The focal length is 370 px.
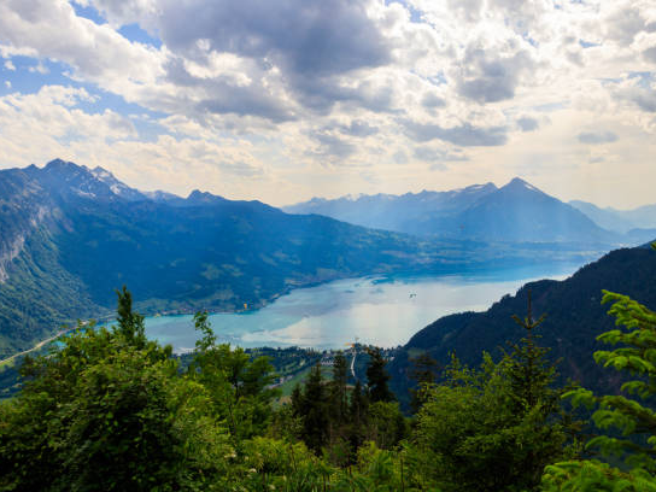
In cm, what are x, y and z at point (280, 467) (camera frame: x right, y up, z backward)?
(-163, -755, -1258)

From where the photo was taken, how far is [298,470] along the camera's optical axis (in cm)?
1095

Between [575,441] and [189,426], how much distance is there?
51.9 ft

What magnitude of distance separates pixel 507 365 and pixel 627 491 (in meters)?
13.5

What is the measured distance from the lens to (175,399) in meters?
9.03

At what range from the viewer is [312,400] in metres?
45.0

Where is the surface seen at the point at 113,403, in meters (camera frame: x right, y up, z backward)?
(-4.97, -3.67, -8.53)

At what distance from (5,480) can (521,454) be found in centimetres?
1574

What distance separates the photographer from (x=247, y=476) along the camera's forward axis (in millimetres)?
10457

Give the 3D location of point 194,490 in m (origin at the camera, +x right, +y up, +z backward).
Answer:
(-3.04, -5.57, -8.39)

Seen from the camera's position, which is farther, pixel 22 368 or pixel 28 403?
pixel 22 368

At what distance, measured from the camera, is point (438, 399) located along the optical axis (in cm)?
1687

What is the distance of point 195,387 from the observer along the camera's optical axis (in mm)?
13736

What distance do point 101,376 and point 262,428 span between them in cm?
2132

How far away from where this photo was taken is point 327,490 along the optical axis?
10026 millimetres

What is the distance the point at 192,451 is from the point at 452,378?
1404 centimetres

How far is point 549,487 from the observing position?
6.53 metres

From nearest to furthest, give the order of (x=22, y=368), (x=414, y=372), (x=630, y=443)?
1. (x=630, y=443)
2. (x=22, y=368)
3. (x=414, y=372)

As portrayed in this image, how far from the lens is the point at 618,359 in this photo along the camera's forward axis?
6975 mm

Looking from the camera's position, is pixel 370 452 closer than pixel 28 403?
No

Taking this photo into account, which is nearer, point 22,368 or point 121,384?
point 121,384

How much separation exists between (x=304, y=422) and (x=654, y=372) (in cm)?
4045

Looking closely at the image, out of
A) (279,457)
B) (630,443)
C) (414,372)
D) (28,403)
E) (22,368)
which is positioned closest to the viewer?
(630,443)
